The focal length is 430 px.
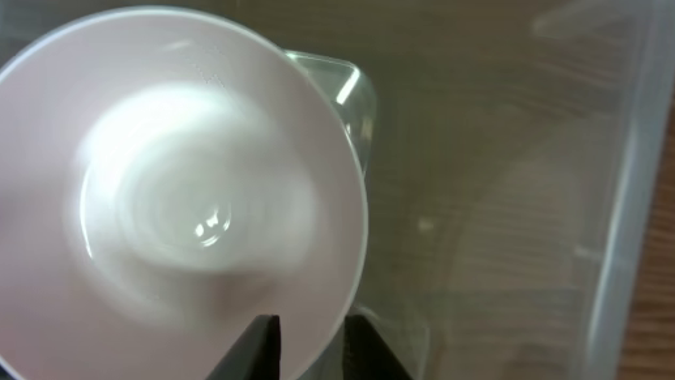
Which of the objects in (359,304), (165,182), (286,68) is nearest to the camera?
(286,68)

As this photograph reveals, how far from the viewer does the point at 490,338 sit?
208mm

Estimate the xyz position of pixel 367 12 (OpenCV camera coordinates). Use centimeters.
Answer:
(1.3, -8.1, 19.4)

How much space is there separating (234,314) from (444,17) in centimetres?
15.9

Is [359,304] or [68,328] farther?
[359,304]

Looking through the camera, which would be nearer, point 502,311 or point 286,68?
point 286,68

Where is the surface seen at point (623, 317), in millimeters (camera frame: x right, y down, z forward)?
(139, 62, 217)

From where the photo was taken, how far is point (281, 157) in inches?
5.71

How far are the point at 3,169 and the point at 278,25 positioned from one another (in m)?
0.122

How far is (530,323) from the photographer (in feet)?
0.691

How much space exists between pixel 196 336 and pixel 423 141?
0.128m

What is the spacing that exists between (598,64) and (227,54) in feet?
0.592

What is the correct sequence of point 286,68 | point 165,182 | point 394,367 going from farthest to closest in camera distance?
1. point 165,182
2. point 286,68
3. point 394,367

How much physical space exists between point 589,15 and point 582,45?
1.5cm

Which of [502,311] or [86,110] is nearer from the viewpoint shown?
[86,110]

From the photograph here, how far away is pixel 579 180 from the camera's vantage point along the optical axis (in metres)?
0.211

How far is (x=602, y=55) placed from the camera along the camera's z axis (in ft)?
0.691

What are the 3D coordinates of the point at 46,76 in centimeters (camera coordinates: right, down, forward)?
(-8.6, -3.4, 11.7)

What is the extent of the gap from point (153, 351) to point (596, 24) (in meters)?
0.239

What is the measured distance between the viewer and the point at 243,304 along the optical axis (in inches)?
5.86

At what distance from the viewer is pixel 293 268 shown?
146 millimetres

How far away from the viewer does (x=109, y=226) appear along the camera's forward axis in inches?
5.76

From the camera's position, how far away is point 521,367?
8.30 inches
